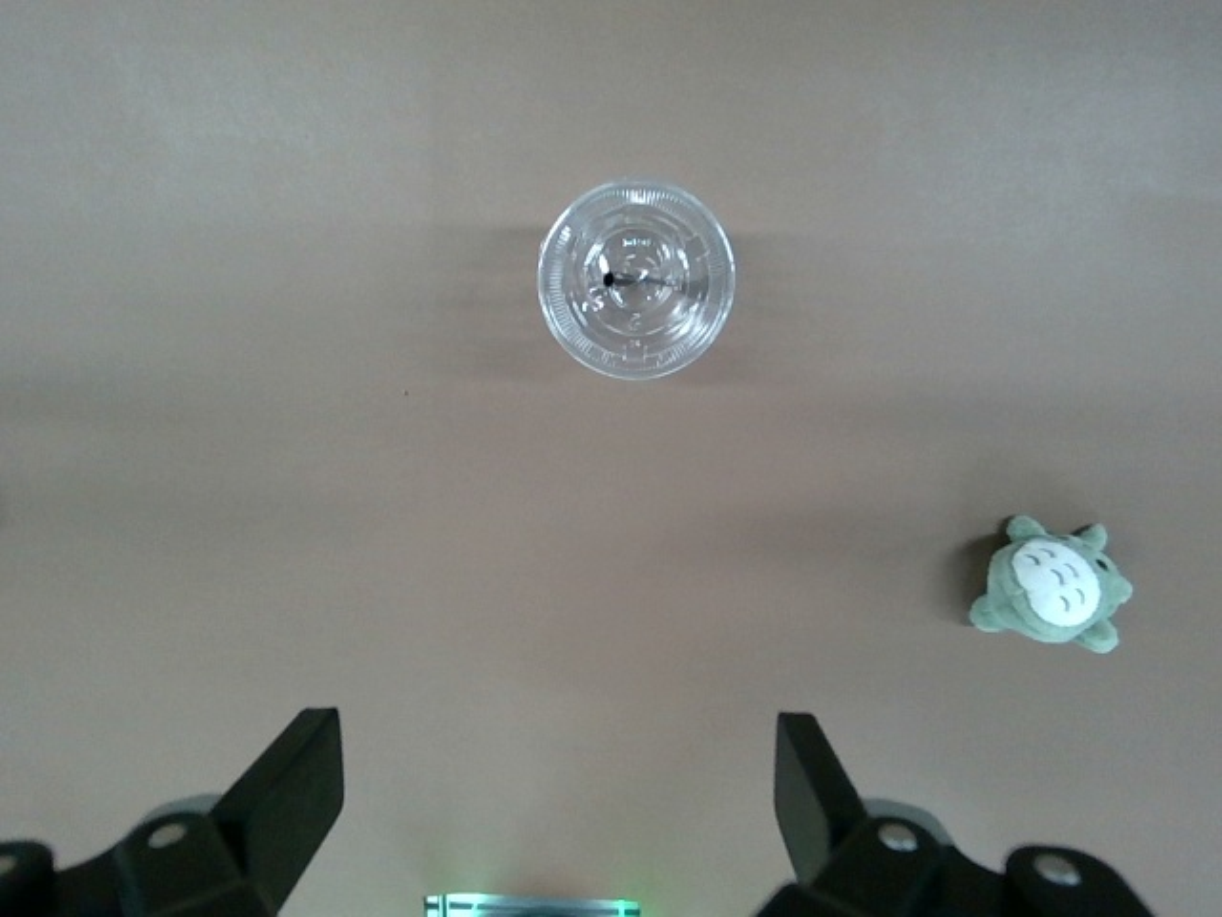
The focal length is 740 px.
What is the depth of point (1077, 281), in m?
0.508
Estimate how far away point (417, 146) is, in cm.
47.9
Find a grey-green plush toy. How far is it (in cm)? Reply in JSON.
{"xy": [1054, 583], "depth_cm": 50.9}
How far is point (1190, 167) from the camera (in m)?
0.486
